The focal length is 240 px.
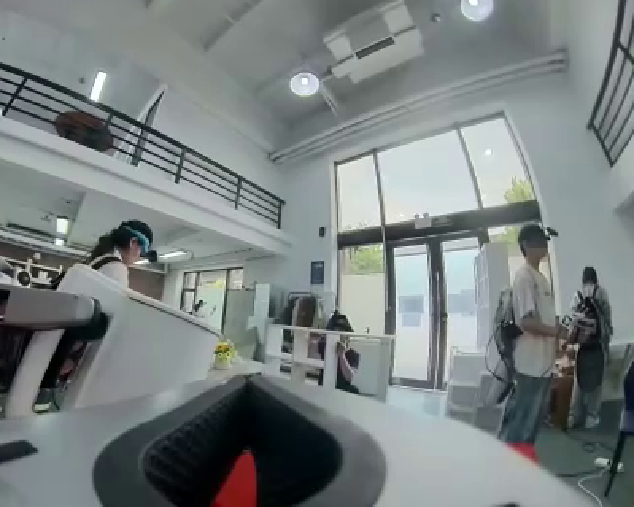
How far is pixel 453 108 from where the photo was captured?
3445 mm

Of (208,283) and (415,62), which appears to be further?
(208,283)

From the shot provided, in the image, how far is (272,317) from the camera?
13.070 feet

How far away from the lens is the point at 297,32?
116.89 inches

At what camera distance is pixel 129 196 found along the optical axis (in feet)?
7.160

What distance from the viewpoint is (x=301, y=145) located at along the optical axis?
425.3 cm

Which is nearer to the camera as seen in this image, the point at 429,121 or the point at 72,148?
the point at 72,148

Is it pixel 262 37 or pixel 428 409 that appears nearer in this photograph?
pixel 428 409

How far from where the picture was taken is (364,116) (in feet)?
12.406

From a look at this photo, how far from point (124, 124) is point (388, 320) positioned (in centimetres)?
493.6

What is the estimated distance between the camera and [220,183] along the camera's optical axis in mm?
3421

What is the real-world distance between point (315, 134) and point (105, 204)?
3.759 metres

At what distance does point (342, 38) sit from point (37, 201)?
16.504 ft

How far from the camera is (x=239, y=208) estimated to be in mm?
3753

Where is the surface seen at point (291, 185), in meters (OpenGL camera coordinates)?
(-0.472, 1.366, -4.685)

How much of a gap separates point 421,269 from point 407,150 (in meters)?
2.021

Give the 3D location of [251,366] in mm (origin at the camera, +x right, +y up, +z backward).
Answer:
(-396, -747, -1447)

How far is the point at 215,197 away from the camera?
3351mm

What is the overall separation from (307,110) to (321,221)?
2.329m

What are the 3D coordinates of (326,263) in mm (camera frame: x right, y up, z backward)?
(159, -155, -3984)

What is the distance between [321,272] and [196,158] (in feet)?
8.803
